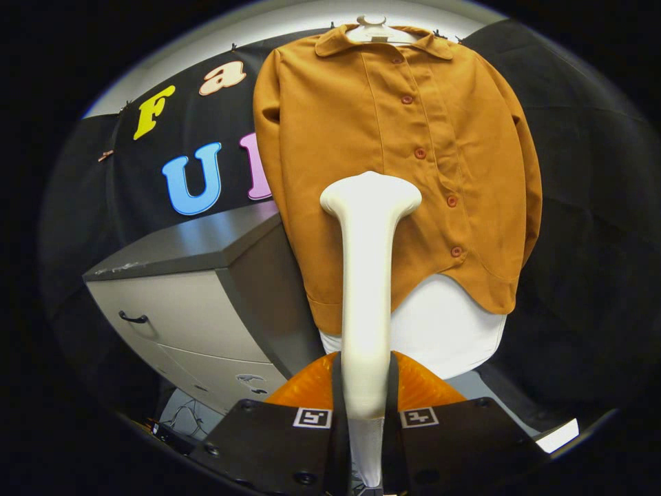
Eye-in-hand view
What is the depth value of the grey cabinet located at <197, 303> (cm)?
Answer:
Roughly 21.5 centimetres from the viewpoint.
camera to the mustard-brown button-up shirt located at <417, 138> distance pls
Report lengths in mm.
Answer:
About 258 millimetres.
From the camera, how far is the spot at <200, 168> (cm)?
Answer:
78.1 centimetres or so.
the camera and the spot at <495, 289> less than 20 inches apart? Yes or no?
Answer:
Yes
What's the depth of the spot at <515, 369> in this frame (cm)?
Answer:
It's roughly 56.2 centimetres from the lens.
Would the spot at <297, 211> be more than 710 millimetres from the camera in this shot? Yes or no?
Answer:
No
